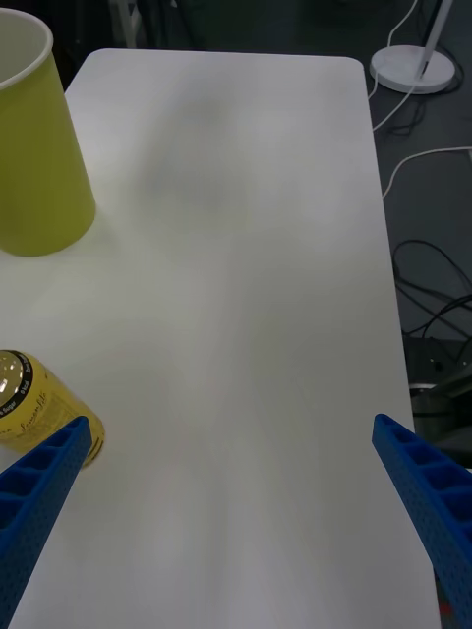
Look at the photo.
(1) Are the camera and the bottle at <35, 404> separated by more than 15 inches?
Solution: no
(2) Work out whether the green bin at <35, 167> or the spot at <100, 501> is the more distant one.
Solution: The green bin at <35, 167>, by depth.
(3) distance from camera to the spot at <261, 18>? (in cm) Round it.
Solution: It's about 280 centimetres away.
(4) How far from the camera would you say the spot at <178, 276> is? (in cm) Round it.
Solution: It's 53 centimetres away.
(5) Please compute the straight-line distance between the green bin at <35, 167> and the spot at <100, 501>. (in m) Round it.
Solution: Around 0.37 metres.
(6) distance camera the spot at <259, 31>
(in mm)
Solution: It's roughly 2674 millimetres from the lens.
